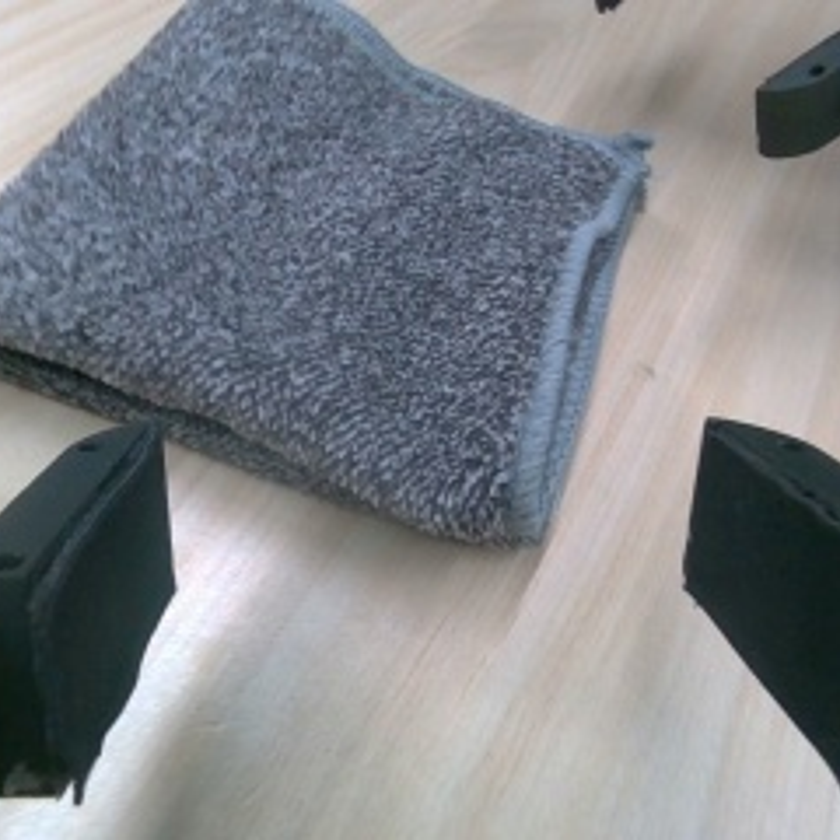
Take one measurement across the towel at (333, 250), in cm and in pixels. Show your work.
Real size ≈ 13.5 cm
Edges: (51, 146), (596, 348)
Apparent size = √((596 − 51)² + (348 − 146)²) = 581 px
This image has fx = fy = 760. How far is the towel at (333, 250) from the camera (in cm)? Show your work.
Depth = focal length × real size ÷ apparent size = 760 × 13.5 ÷ 581 = 17.7 cm
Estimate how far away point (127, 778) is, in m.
0.126
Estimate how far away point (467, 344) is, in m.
0.156
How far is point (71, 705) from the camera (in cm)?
7.2
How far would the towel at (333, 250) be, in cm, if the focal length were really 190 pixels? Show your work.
Depth = focal length × real size ÷ apparent size = 190 × 13.5 ÷ 581 = 4.4 cm
